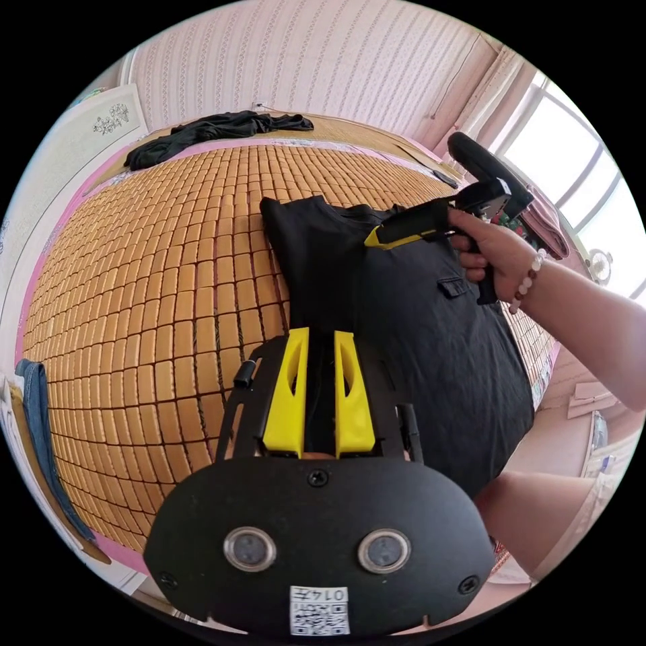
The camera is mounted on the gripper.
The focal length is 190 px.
> Now find how far the surface at (x=374, y=197) is from the surface at (x=469, y=338).
498 mm
> distance from camera to the surface at (x=210, y=225)?
326 mm
> From where this photo was taken, how far away is the surface at (x=187, y=413)?
204 mm
> Is it more than 180 mm from the camera to the surface at (x=190, y=335)?
yes
> How far is the surface at (x=469, y=338) from where the picture was taken?
375 mm
> How much is the distance from the surface at (x=262, y=265) to the surface at (x=190, y=335)?
170 mm
